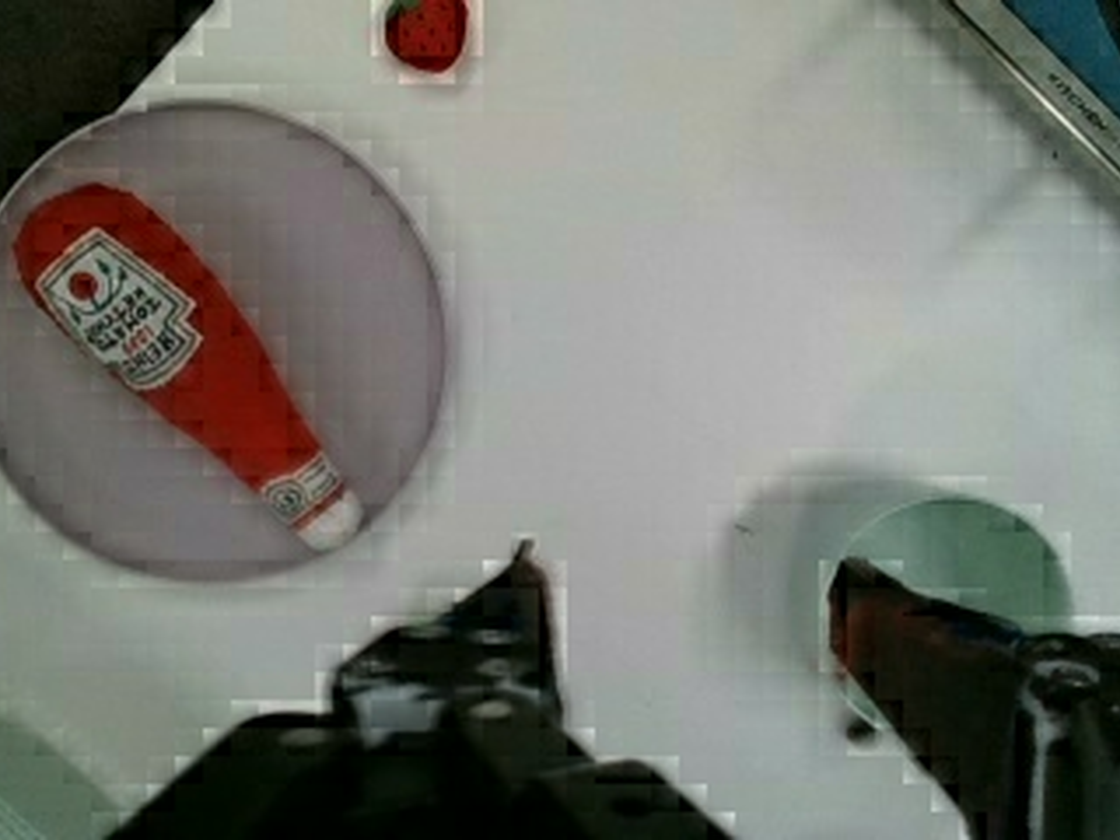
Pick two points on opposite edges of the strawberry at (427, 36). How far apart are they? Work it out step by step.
Physical size ≈ 4.2 cm
Opposite edges: (386, 36), (463, 36)
Apparent size = 463 - 386 = 77 px
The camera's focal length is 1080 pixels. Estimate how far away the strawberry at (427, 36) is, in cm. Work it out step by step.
Depth = focal length × physical size / apparent size = 1080 × 4.2 / 77 = 58.9 cm
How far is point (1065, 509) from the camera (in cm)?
60.9
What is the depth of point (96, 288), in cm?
52.0
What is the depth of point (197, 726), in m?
0.588
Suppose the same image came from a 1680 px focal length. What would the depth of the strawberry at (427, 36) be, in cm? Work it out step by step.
Depth = focal length × physical size / apparent size = 1680 × 4.2 / 77 = 91.6 cm
